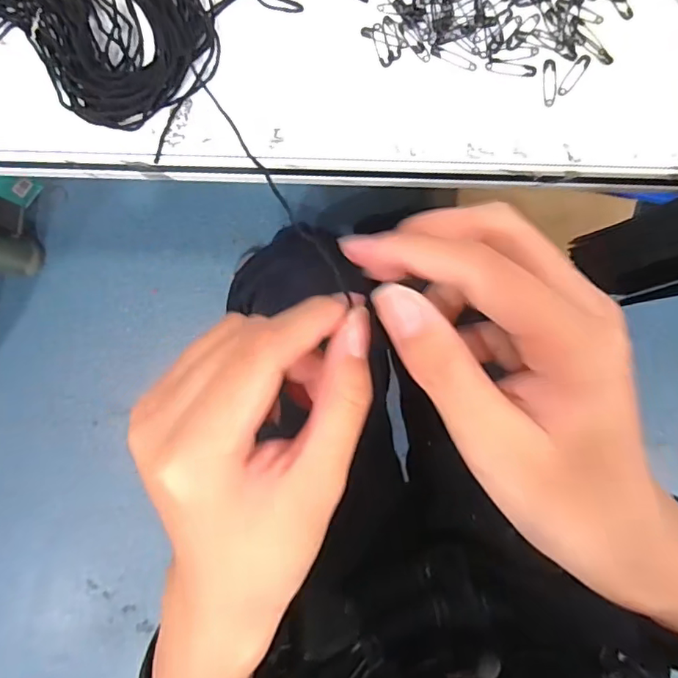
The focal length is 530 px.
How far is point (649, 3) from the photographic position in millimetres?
195

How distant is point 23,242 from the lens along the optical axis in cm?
87.3

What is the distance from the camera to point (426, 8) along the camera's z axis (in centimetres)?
19.1

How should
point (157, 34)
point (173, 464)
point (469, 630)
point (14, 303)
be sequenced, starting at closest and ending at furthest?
point (173, 464)
point (157, 34)
point (469, 630)
point (14, 303)

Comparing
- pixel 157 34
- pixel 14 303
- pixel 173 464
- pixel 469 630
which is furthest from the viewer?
pixel 14 303

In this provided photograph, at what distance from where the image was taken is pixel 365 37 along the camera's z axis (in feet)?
0.624

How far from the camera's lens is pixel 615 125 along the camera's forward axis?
194 millimetres

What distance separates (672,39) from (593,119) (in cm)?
4.7

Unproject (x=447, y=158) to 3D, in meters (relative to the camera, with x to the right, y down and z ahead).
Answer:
(0.040, -0.068, 0.192)

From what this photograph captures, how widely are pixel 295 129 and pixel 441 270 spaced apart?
0.255 feet

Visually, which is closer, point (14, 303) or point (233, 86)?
point (233, 86)

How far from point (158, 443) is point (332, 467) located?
0.183ft

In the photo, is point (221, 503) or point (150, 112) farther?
point (150, 112)

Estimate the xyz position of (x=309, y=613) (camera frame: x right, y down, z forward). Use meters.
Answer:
(-0.016, 0.128, 0.280)

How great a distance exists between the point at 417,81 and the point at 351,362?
10.8 centimetres

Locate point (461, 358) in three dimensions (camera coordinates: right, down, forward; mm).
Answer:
(36, 4, 167)

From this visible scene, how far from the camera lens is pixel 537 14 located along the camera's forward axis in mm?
193

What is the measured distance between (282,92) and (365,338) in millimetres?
98

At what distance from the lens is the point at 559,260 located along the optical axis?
179 mm

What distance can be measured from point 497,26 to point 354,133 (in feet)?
0.230

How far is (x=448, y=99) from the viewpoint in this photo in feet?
0.628

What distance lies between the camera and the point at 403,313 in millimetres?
166

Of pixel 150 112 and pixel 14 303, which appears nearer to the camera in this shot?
pixel 150 112
